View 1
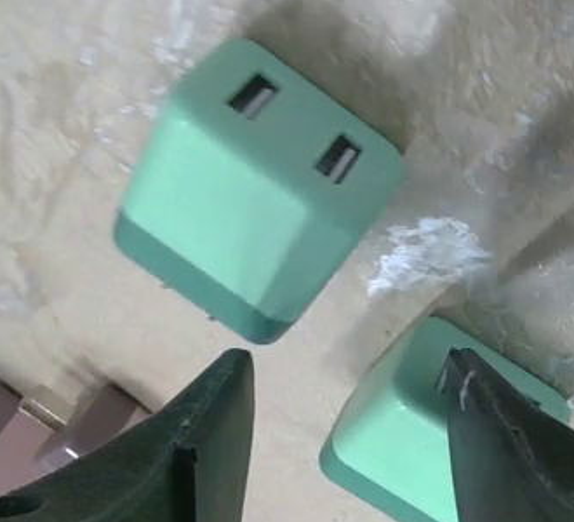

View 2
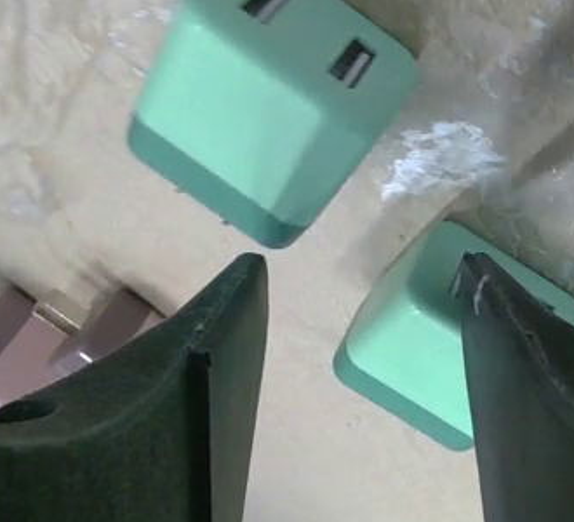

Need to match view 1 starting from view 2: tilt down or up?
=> up
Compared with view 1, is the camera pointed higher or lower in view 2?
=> lower
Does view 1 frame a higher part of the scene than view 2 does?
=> yes
